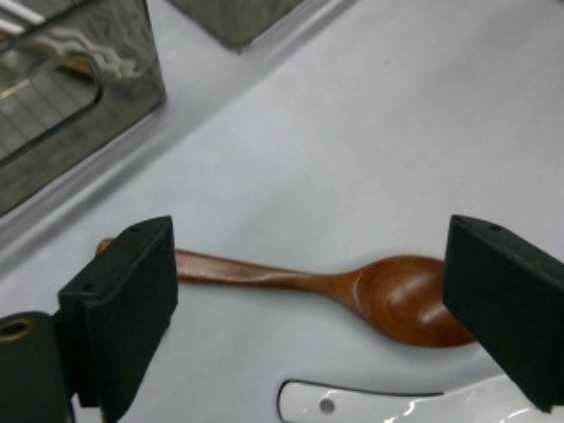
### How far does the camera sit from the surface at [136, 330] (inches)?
3.0 inches.

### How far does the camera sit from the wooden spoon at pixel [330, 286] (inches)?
6.8 inches.

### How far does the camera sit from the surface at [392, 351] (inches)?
6.9 inches.

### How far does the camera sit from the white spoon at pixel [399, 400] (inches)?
6.2 inches.

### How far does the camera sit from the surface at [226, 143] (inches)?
8.0 inches.

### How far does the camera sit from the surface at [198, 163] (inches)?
7.8 inches.

